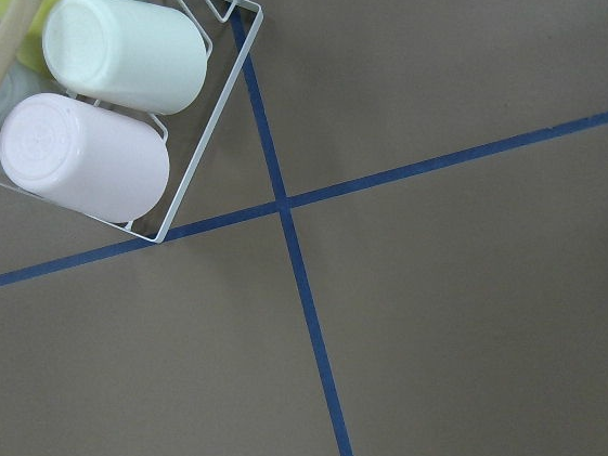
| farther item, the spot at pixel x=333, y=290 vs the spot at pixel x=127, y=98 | the spot at pixel x=333, y=290 |
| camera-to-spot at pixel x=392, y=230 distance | 0.422 m |
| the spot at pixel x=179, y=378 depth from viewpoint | 0.421 m |
